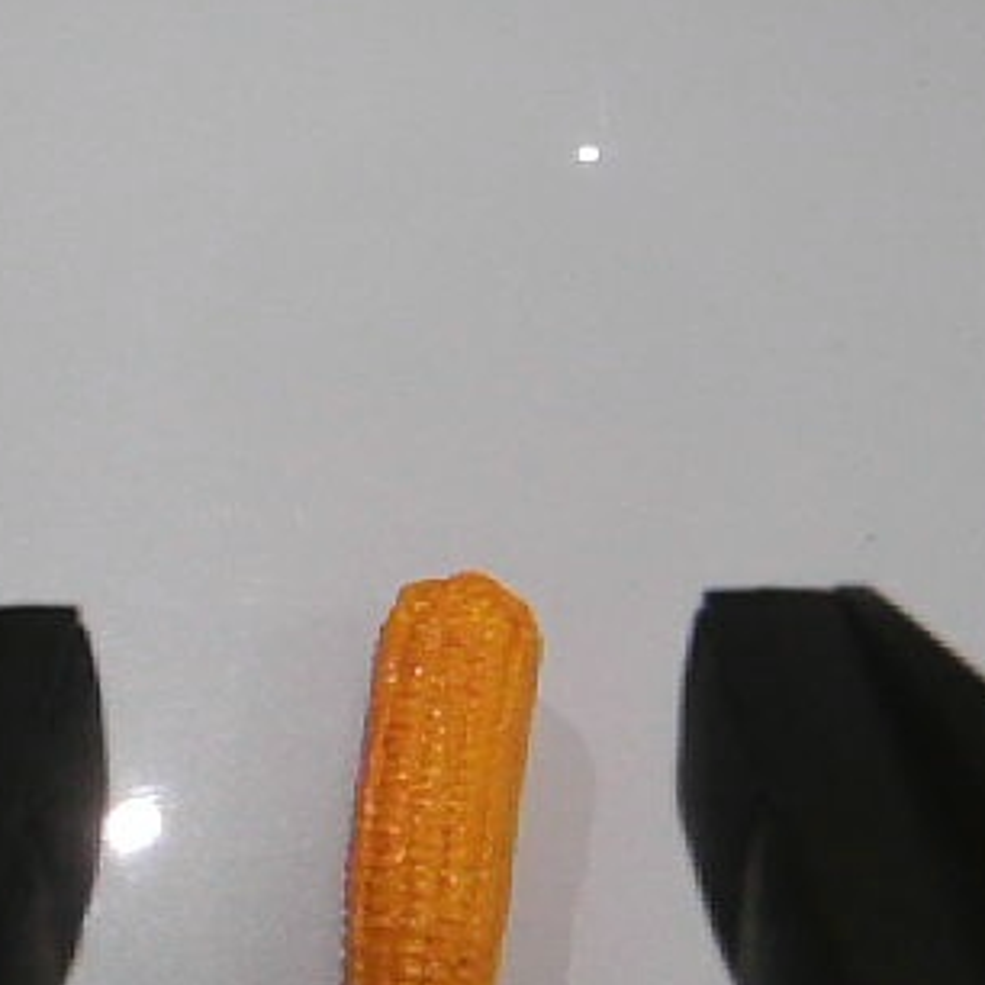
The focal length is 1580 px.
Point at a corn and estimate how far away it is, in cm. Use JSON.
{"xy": [461, 645], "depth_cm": 42.9}
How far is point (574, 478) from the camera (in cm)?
52.8
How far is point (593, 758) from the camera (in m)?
0.449
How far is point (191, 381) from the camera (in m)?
0.580
